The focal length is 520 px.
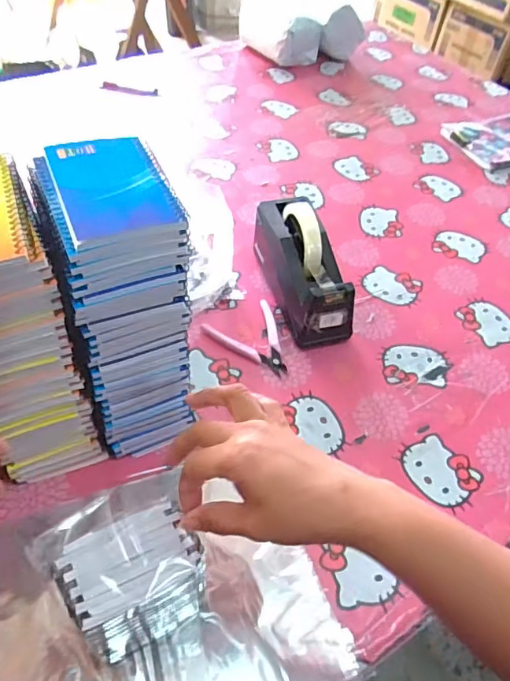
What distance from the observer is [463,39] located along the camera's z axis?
7.007 feet

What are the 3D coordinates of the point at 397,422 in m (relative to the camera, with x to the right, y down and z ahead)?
(0.169, 0.097, 0.612)

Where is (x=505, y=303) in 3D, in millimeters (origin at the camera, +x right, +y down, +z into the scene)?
(369, -55, 760)

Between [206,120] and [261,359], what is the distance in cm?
61.8

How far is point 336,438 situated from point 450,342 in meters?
0.229

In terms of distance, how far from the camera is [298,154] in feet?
3.226

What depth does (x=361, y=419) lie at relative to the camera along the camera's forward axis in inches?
24.03

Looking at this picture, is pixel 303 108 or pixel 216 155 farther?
pixel 303 108

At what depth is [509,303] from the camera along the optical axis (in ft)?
2.498

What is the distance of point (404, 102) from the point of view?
1.145 meters

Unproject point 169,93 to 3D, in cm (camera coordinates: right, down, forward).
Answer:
(-18.5, -53.4, 111.7)

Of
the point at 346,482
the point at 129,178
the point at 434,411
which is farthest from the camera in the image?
the point at 434,411

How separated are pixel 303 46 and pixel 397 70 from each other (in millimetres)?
257

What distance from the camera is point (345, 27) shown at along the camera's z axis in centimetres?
121.8

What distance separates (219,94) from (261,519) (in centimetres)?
104.4

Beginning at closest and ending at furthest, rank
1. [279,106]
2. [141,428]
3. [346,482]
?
1. [346,482]
2. [141,428]
3. [279,106]

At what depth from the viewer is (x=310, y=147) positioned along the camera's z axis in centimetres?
100.3

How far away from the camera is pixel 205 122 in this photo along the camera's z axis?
1042mm

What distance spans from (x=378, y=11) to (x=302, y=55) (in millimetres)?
1536

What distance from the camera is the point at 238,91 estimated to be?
1.134 m

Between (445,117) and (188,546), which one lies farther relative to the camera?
(445,117)

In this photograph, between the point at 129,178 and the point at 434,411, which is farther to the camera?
the point at 434,411

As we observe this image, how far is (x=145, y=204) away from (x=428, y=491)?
41.7cm
